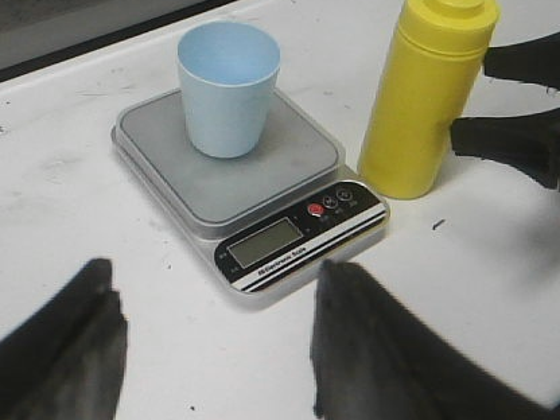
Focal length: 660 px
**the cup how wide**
Around 6.3 cm, I'd say.

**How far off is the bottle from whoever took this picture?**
Looks like 42.2 cm.

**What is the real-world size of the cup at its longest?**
It's 10.0 cm long.

